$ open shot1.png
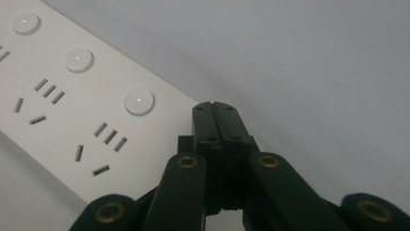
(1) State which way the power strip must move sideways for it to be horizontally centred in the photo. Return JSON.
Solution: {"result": "right"}
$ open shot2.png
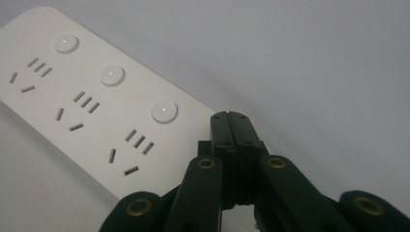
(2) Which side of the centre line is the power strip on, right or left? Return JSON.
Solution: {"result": "left"}
